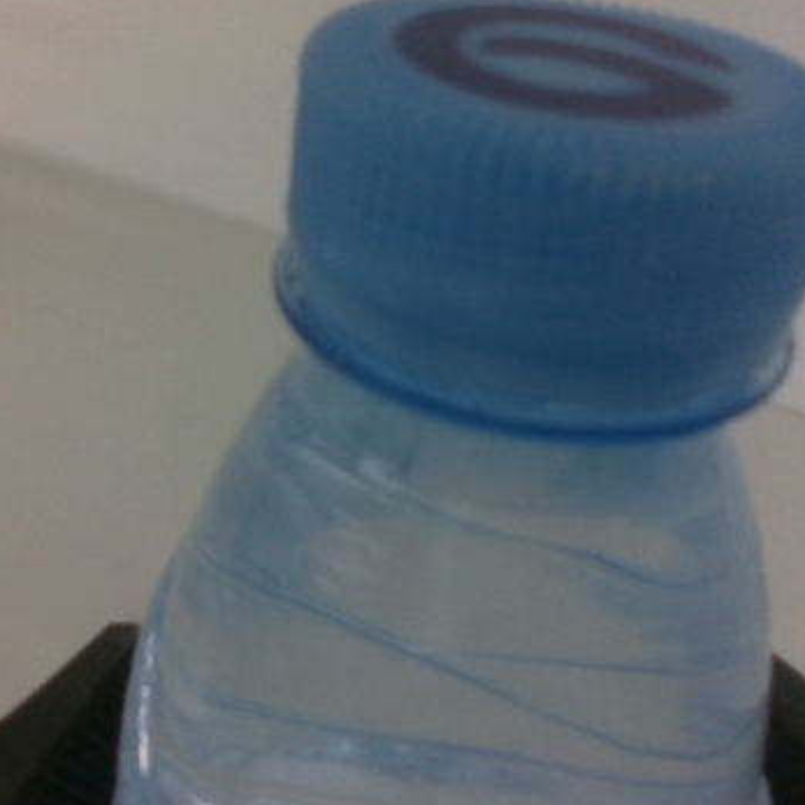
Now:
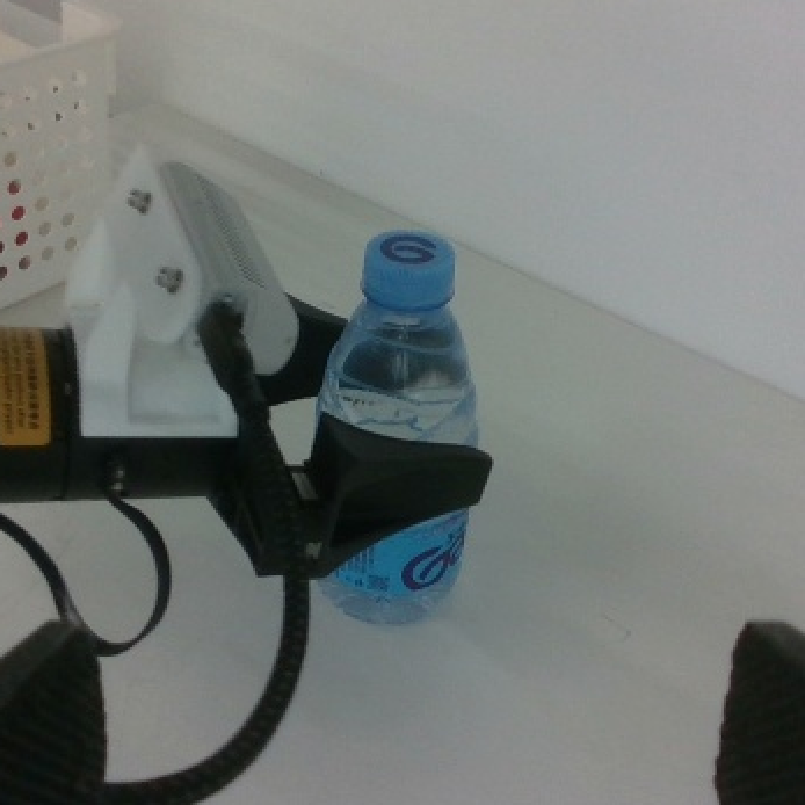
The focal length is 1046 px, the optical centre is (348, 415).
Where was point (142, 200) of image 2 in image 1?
moved
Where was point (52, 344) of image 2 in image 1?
moved
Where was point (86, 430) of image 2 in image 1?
moved
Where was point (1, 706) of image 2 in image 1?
on the gripper
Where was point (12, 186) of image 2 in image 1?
out of view
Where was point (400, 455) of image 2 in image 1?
moved
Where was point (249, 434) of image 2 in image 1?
moved
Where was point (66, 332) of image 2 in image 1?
moved
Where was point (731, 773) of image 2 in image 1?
on the gripper
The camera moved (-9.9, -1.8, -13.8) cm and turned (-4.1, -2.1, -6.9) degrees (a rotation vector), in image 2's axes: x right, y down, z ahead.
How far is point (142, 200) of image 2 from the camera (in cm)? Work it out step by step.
Same point in image 1: it moved, so can't triangulate
Depth by eye ~ 29.3 cm
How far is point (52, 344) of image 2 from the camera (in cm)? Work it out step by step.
Same point in image 1: it moved, so can't triangulate
Depth by eye ~ 31.8 cm
